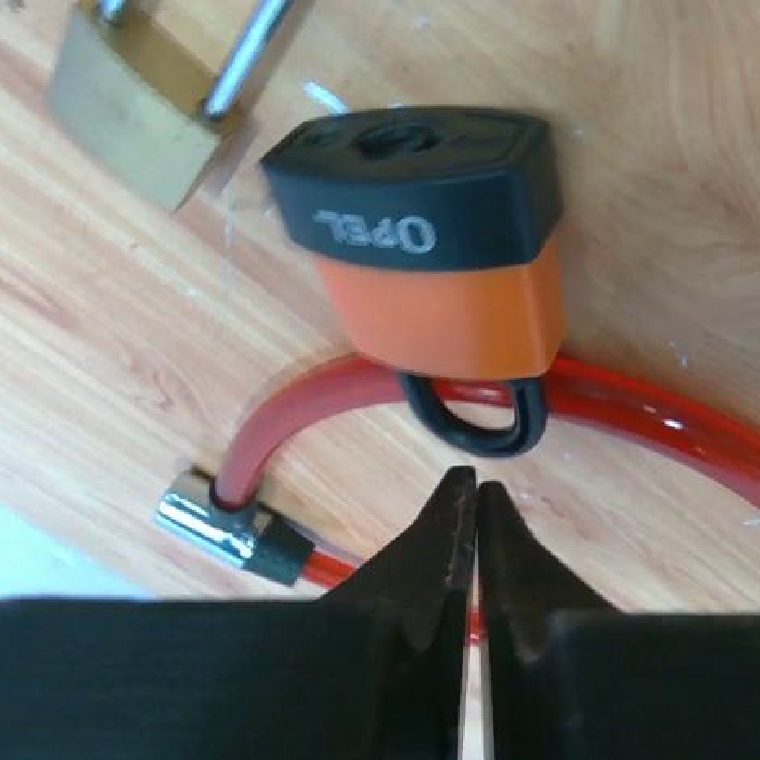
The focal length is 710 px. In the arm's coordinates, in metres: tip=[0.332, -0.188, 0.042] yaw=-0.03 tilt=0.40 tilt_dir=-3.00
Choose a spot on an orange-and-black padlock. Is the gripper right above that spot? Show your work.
Orange-and-black padlock: pixel (416, 191)
Going straight down, the gripper lands at: (494, 447)
Error right in the picture ≈ -0.011 m
Error up in the picture ≈ 0.070 m
Picture right, in the arm's axes = (cos(yaw), sin(yaw)) = (cos(-0.03), sin(-0.03)) = (1.000, -0.030)
Picture up, in the arm's axes = (-sin(yaw), cos(yaw)) = (0.030, 1.000)
Move = error right × picture right + error up × picture up = -0.011 × (1.000, -0.030) + 0.070 × (0.030, 1.000) = (-0.009, 0.070) m
New position = tip + move = (0.332, -0.188) + (-0.009, 0.070) = (0.323, -0.118) m
Length of the move = √((-0.009)² + 0.070²) = 0.071 m
Lined up (within 0.02 m)? 0.071 ≥ 0.02, so no
